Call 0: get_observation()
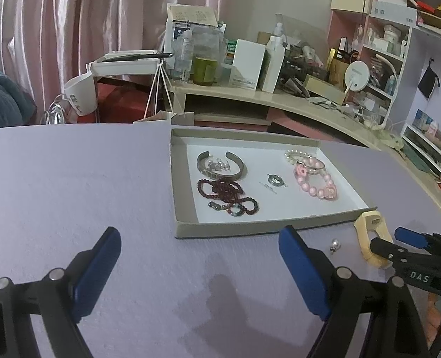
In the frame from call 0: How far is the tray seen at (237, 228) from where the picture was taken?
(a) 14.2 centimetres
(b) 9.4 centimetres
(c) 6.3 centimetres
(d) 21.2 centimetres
(d)
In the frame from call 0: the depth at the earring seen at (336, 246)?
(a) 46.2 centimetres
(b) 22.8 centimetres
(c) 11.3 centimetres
(b)
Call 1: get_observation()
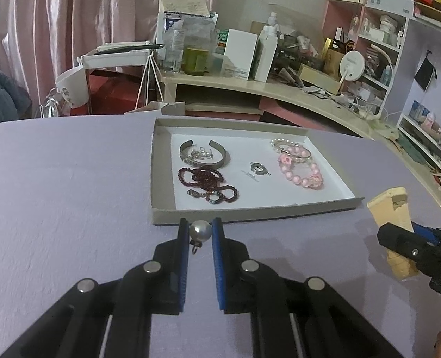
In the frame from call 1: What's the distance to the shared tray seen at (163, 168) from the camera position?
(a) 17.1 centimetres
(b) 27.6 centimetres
(b)
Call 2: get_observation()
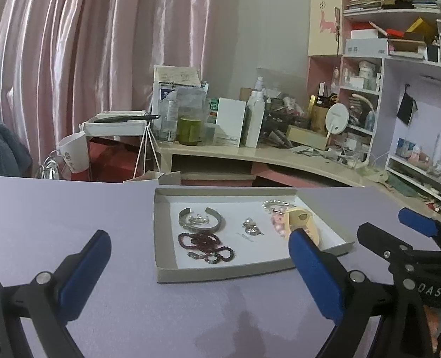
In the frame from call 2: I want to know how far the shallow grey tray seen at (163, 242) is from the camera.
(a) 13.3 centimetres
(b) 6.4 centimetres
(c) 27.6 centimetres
(c)
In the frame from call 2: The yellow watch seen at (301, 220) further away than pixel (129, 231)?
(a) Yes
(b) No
(a)
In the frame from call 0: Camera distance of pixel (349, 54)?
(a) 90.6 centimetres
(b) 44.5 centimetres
(a)
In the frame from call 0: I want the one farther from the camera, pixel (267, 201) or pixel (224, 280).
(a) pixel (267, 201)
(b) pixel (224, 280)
(a)
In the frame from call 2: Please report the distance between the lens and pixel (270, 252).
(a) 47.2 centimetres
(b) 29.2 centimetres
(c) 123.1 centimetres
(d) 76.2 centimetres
(b)
